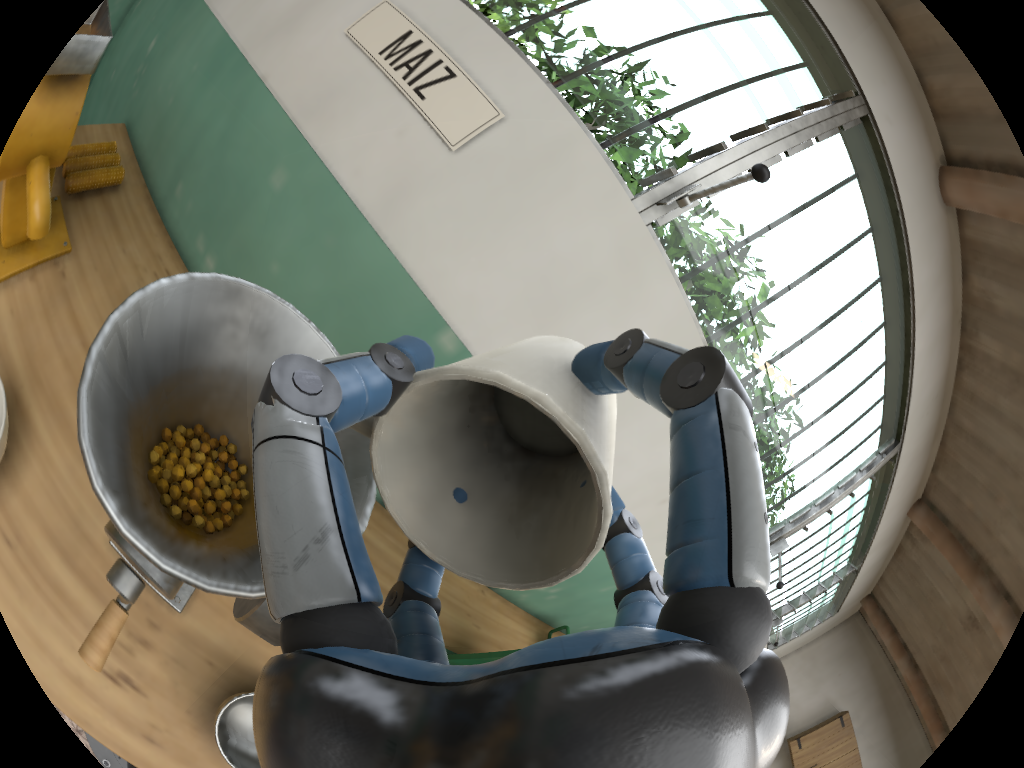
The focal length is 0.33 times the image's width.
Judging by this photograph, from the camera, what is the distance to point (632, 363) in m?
0.089

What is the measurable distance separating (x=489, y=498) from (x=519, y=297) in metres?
0.332

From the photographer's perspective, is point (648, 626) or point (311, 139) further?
point (311, 139)

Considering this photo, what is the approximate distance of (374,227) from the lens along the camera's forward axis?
40.4 centimetres

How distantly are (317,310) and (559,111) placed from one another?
0.449 meters

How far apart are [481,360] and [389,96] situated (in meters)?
0.461

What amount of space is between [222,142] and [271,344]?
1.764 feet

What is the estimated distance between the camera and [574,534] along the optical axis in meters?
0.115

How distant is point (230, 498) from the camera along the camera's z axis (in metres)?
0.171

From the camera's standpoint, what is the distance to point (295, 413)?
0.181ft

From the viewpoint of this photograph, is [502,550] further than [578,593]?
No

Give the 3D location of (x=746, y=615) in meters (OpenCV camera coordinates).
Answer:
(0.032, 0.031, 0.030)

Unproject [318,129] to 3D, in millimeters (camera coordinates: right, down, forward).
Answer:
(-280, -368, 333)

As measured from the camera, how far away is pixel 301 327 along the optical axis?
0.190 meters

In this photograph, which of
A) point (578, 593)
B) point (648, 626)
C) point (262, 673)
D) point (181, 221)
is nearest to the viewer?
point (262, 673)

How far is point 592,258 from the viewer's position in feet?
1.344

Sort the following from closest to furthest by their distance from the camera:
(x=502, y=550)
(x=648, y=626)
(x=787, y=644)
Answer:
(x=648, y=626), (x=502, y=550), (x=787, y=644)

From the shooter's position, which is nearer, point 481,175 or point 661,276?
point 481,175

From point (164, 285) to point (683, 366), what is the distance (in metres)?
0.222

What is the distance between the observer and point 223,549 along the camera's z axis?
0.116 metres

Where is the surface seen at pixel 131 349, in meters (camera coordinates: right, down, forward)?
(-0.186, -0.017, 0.088)

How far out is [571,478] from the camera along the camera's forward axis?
16.5 centimetres

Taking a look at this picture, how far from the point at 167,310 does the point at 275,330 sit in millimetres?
78
